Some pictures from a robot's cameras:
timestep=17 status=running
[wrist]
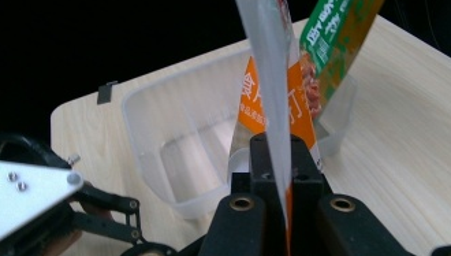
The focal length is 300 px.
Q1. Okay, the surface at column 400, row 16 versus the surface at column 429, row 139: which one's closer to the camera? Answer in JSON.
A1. {"answer": "surface at column 429, row 139"}

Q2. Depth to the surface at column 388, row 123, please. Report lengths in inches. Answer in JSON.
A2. {"answer_in": 14.8}

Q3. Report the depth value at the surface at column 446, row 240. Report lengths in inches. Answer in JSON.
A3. {"answer_in": 10.7}

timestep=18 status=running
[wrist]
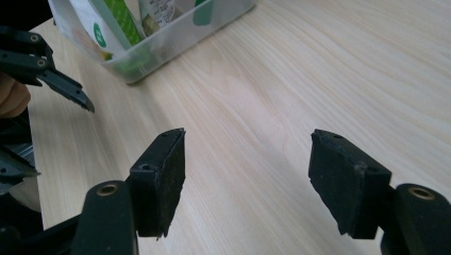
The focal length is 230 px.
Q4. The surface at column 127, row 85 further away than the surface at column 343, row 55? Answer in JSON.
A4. {"answer": true}

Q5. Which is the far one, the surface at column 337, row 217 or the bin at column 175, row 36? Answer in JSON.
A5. {"answer": "bin at column 175, row 36"}

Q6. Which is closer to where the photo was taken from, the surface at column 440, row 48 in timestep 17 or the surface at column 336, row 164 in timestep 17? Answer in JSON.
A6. {"answer": "surface at column 336, row 164 in timestep 17"}

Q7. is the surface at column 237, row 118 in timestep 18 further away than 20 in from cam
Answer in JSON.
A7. {"answer": false}

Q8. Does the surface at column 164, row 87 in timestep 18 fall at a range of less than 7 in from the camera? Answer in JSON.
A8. {"answer": false}

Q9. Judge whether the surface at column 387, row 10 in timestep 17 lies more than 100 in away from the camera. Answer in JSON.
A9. {"answer": false}

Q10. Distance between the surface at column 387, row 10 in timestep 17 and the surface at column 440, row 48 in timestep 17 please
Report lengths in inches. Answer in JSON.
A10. {"answer_in": 11.2}

